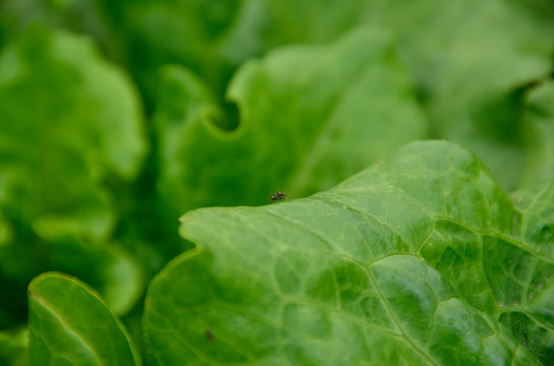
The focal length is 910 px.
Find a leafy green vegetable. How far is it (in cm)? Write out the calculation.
Location: (286, 123)
Edges: (160, 162), (408, 84)
Size in the image = √((408 − 160)² + (162 − 84)²) = 260 px
Real size ≈ 10.5 cm
Depth = focal length × real size ÷ size in the image = 910 × 10.5 ÷ 260 = 36.8 cm
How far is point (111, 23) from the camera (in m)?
0.41
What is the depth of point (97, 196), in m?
0.37
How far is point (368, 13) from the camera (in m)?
0.42
